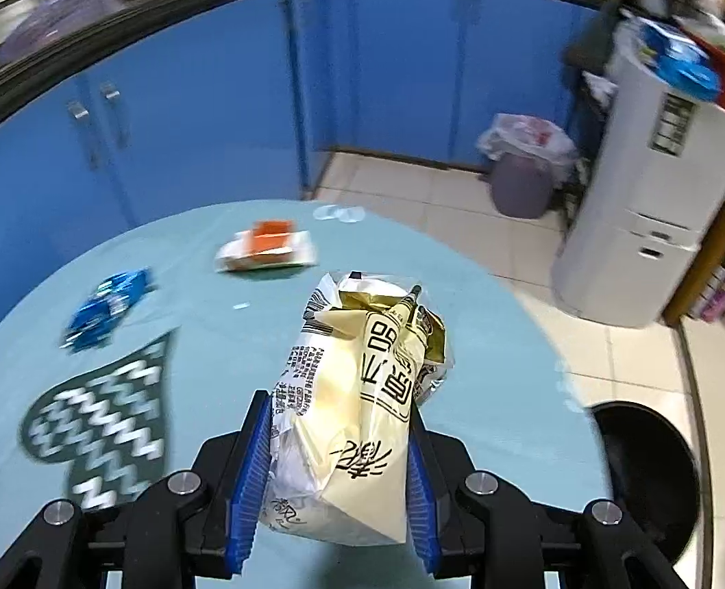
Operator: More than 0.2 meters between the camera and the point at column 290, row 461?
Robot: No
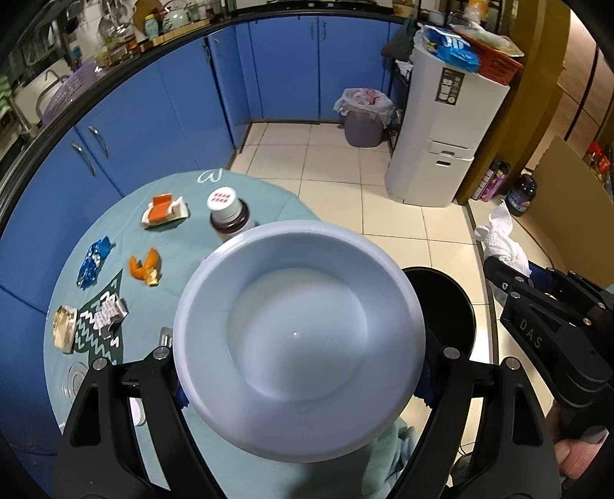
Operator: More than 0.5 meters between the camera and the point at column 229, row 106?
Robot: Yes
